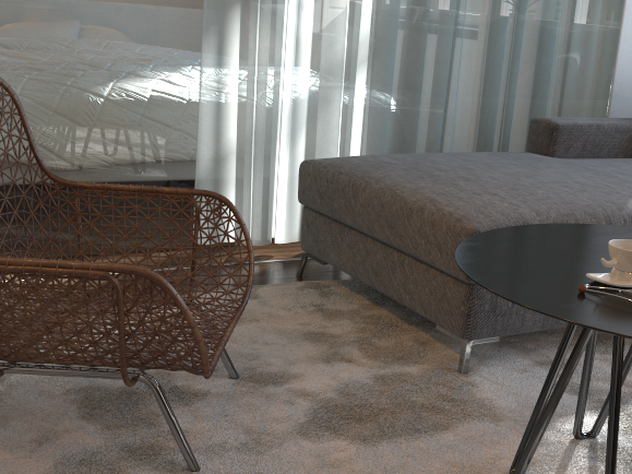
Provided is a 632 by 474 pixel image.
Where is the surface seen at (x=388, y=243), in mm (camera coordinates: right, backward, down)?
(206, -2746, 17)

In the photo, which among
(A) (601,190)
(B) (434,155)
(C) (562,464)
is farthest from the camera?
(B) (434,155)

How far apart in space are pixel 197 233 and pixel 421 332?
0.77m

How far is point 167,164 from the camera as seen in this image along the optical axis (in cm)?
320

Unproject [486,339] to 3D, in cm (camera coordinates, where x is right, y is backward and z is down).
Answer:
(45, -252, 27)

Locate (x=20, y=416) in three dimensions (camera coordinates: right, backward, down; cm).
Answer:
(-63, -211, 39)

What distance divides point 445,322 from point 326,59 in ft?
4.02

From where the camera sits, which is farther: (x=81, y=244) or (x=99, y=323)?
(x=81, y=244)

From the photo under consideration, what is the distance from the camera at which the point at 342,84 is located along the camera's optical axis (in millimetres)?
3425

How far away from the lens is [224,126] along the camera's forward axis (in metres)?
3.26

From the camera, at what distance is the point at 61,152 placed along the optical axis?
3.04 m

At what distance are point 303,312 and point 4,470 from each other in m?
1.18

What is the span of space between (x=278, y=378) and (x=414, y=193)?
67 centimetres

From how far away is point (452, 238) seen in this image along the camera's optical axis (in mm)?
2454

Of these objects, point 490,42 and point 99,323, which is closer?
point 99,323

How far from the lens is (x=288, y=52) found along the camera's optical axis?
3301mm

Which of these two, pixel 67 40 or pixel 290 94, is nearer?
pixel 67 40

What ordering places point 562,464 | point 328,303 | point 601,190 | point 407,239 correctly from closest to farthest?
1. point 562,464
2. point 407,239
3. point 601,190
4. point 328,303

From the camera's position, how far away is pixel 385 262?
109 inches

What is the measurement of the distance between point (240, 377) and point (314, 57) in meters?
1.37

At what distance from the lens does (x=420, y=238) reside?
101 inches

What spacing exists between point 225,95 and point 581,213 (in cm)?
127

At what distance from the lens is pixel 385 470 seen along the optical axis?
1.94m
